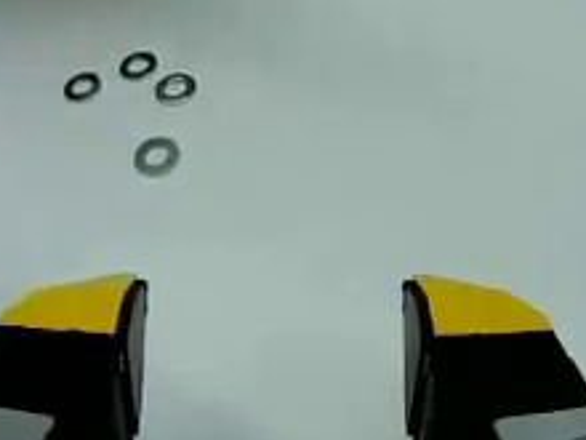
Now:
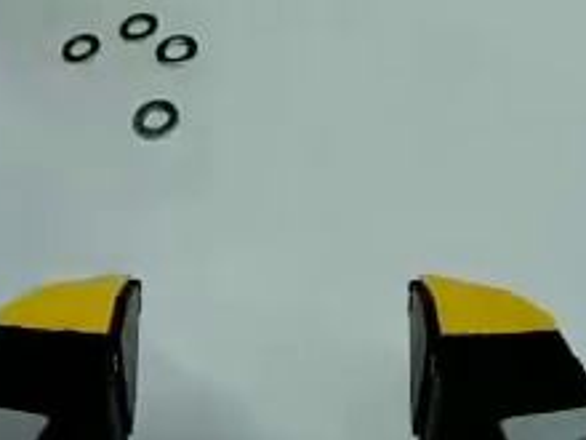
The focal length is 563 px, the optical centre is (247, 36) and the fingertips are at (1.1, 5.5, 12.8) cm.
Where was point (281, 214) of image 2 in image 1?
[280, 242]
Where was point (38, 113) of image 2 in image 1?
[40, 151]
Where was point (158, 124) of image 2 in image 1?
[159, 161]
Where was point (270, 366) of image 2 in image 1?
[273, 386]
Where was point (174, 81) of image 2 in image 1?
[174, 118]
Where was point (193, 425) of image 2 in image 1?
out of view
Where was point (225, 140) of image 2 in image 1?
[224, 170]
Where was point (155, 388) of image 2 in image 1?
[161, 407]
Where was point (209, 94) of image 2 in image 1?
[209, 129]
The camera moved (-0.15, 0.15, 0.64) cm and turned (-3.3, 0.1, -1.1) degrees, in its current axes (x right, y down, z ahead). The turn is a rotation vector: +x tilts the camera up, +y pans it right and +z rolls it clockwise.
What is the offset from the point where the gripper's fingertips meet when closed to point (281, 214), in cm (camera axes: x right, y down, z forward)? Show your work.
Match in image 1: (280, 242)
Lens distortion: small
With the camera's turn undone = (280, 242) rotated by (3.3, -0.1, 1.1) degrees = (275, 207)
Disparity in y = 207 − 214 = -7 px, too small to triangulate
Depth ≈ 18.6 cm
Right of the camera ≈ 1.2 cm
Down from the camera ≈ 6.1 cm
Offset = (right, down, depth) − fingertips = (1.2, 6.1, 18.6) − (1.1, 5.5, 12.8) = (0.1, 0.6, 5.8) cm
Is that point where the fingertips would close? no
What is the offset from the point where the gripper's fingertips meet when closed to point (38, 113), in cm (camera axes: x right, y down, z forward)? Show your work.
Match in image 1: (40, 151)
Lens distortion: too large to triangulate
Depth ≈ 23.5 cm
Right of the camera ≈ -9.2 cm
Down from the camera ≈ 3.4 cm
Offset = (right, down, depth) − fingertips = (-9.2, 3.4, 23.5) − (1.1, 5.5, 12.8) = (-10.3, -2.1, 10.7) cm
Is that point where the fingertips would close? no
